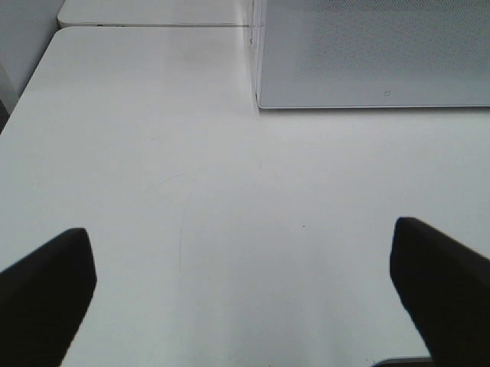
Gripper-frame vertical error to the microwave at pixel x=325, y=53? Answer in mm.
up: 37
so is the microwave left of the tool tip or what
no
how far till the fingertips are even with the microwave
Answer in mm. Leave out the unit.
382
